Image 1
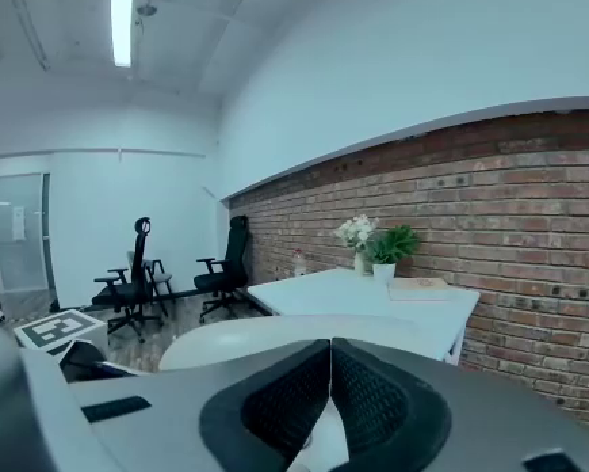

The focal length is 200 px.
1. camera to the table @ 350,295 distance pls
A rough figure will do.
0.8 m
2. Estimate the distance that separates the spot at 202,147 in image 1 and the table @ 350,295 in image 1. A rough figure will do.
3.2 m
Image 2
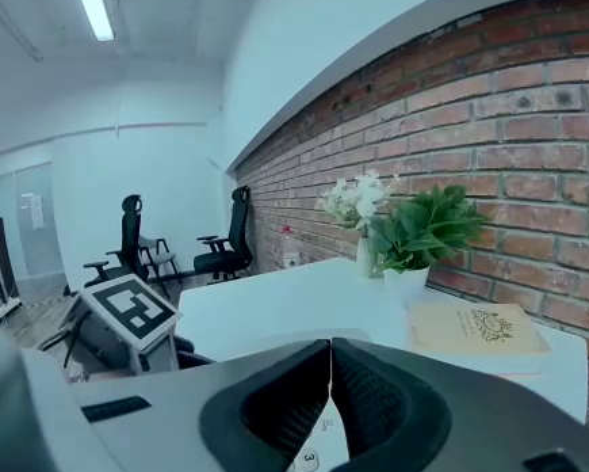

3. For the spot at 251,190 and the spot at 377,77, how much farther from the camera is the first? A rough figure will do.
1.6 m
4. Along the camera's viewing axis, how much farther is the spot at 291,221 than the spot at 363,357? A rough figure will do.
1.2 m
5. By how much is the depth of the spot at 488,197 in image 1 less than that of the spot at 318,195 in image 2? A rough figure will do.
0.4 m
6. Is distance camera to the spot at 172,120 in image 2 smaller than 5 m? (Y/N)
Y
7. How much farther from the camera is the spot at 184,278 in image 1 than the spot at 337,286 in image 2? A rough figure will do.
2.3 m
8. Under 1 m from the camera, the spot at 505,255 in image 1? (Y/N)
Y
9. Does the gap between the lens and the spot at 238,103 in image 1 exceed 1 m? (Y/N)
Y
